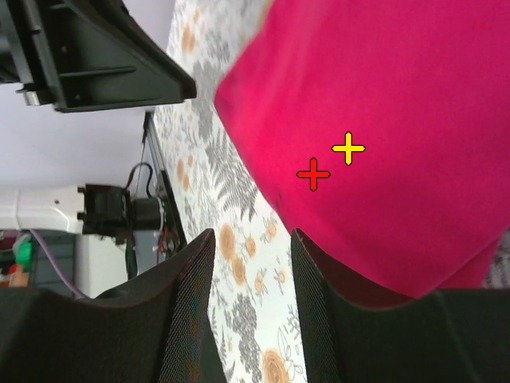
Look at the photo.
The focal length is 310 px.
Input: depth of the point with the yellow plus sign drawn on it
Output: 0.166 m.
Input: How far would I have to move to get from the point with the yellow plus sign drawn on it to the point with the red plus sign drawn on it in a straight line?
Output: 0.027 m.
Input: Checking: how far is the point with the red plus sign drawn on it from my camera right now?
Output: 0.185 m.
